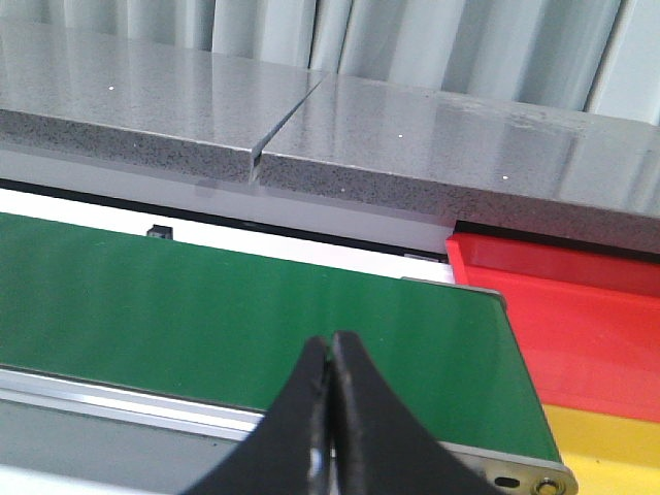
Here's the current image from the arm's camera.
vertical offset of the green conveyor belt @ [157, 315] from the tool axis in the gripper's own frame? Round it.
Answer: It's 3in down.
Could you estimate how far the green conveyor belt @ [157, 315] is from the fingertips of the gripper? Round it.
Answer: 8in, roughly.
